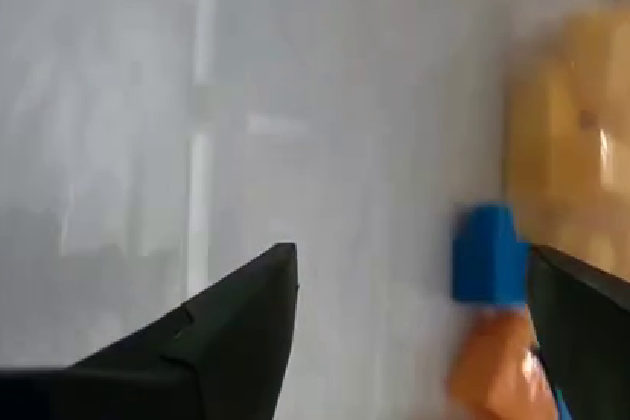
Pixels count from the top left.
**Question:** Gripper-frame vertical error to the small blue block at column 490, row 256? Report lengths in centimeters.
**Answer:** down: 7.1 centimeters

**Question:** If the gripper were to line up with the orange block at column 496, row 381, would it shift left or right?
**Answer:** right

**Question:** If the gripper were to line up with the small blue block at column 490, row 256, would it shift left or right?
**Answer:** right

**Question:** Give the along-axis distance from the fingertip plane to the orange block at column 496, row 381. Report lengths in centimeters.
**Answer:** roughly 10.9 centimeters

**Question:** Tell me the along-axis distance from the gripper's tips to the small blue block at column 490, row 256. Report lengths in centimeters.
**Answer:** roughly 14.0 centimeters

